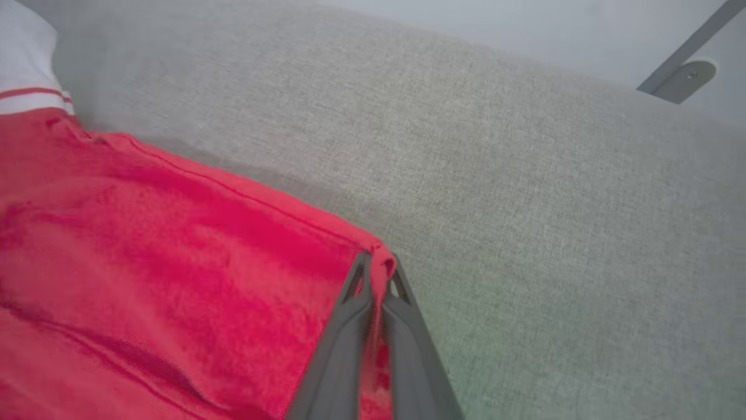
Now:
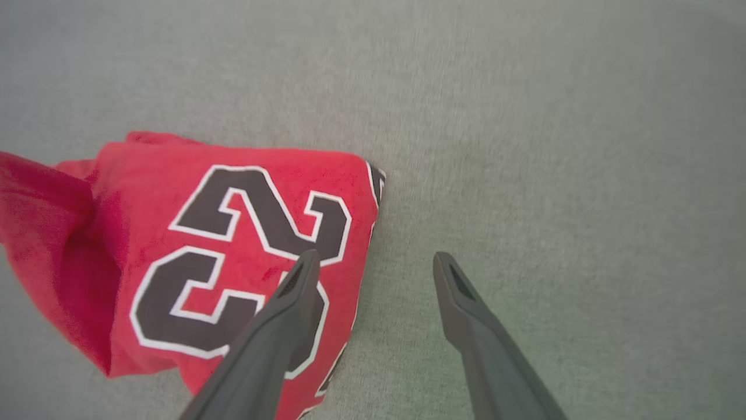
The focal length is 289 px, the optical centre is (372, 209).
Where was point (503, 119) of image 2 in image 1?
[571, 307]
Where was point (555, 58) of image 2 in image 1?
[645, 224]
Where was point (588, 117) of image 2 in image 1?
[673, 322]
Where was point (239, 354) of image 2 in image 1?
on the gripper
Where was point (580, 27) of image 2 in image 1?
[679, 182]
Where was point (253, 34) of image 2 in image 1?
[276, 103]
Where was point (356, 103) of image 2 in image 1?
[389, 241]
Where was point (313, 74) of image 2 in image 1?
[341, 183]
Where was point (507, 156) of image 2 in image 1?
[567, 363]
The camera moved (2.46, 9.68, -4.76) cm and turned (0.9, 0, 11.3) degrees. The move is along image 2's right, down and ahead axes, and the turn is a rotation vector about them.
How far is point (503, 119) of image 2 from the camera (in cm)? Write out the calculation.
In image 1: (571, 307)
Lens distortion: small
With the camera's turn undone = (571, 307) rotated by (-0.9, 0, -11.3) degrees = (588, 271)
Shift in y = 271 − 119 = 152 px
Pixels from centre = 271 − 209 = 62 px
Depth = (focal length × move down − pixels from centre × move ahead) ÷ shift = (289 × 9.68 − 62 × (-4.76)) ÷ 152 = (2797.52 − (-295.12)) ÷ 152 = 3092.64 ÷ 152 = 20.3 cm
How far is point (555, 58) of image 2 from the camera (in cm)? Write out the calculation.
In image 1: (645, 224)
Lens distortion: too large to triangulate
Estimated depth ≈ 22.0 cm
